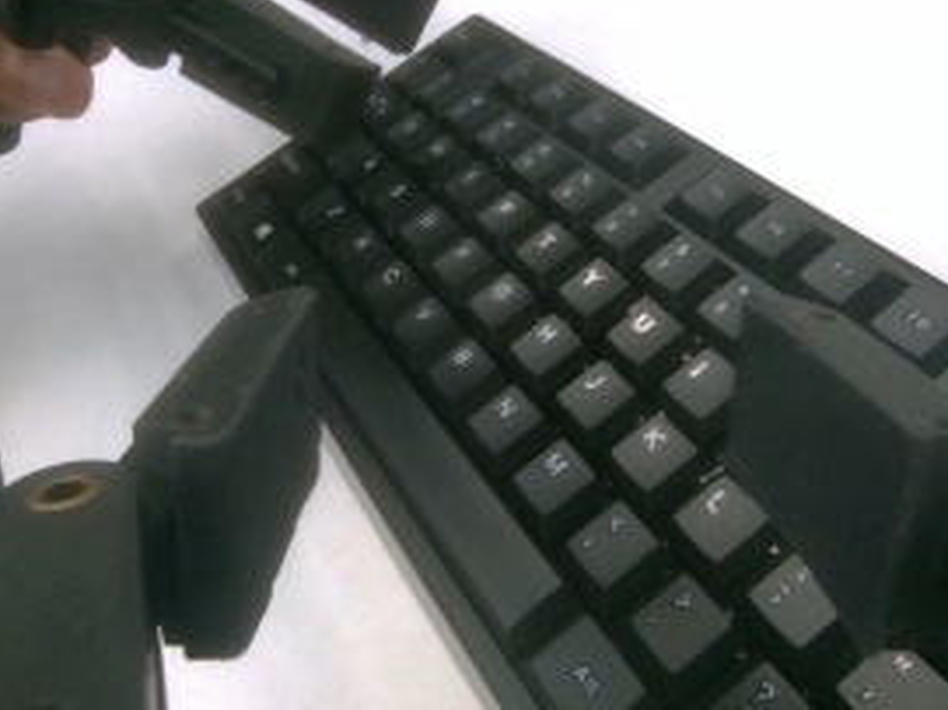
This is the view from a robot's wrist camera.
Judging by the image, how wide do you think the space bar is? 1.6 cm
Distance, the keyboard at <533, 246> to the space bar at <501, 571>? 8.5 cm
